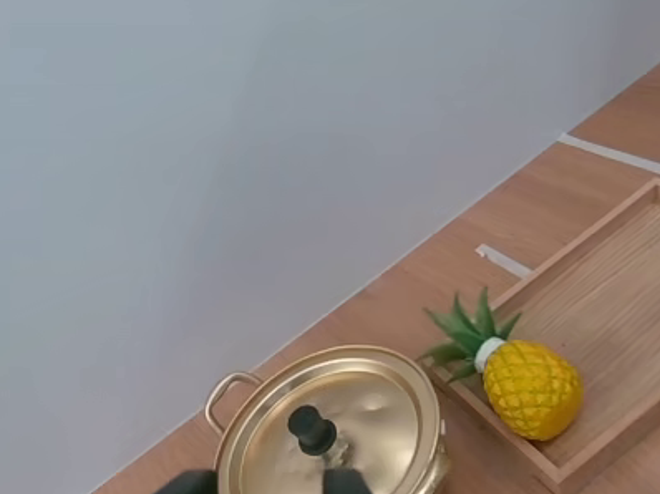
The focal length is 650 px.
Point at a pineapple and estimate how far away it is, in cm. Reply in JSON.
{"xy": [533, 385], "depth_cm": 40.9}
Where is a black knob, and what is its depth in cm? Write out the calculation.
Position in the image: (315, 431)
Edges: (293, 412), (329, 449)
Size in pixels = √((329 - 293)² + (449 - 412)²) = 52 px
Actual size ≈ 3.4 cm
Distance = focal length × actual size / size in pixels = 650 × 3.4 / 52 = 42.5 cm
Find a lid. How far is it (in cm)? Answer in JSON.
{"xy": [355, 406], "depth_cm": 44.7}
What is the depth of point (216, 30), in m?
0.466
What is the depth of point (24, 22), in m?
0.407
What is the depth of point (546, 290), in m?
0.534
